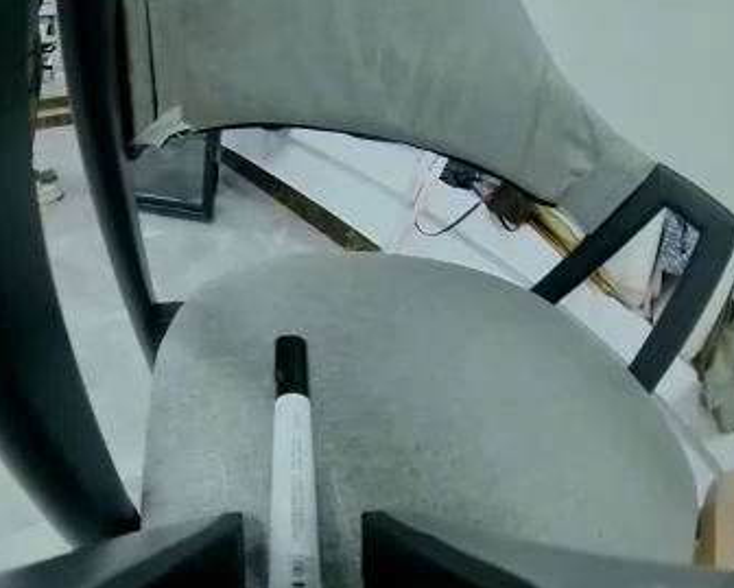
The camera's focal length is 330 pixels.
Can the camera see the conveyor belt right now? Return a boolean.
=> False
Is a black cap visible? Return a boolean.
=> True
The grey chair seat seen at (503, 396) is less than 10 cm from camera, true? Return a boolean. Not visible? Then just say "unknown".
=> False
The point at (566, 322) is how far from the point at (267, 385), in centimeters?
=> Approx. 33.5 cm
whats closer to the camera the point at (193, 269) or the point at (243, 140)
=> The point at (193, 269)
